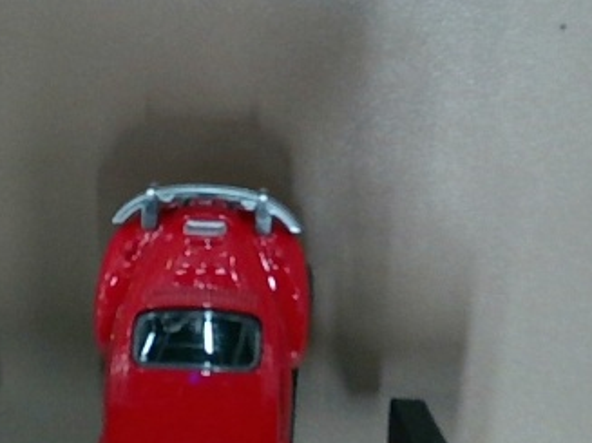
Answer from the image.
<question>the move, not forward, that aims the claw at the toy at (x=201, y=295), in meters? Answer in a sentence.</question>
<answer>Jog 0.004 m to the right and 0.039 m up.</answer>
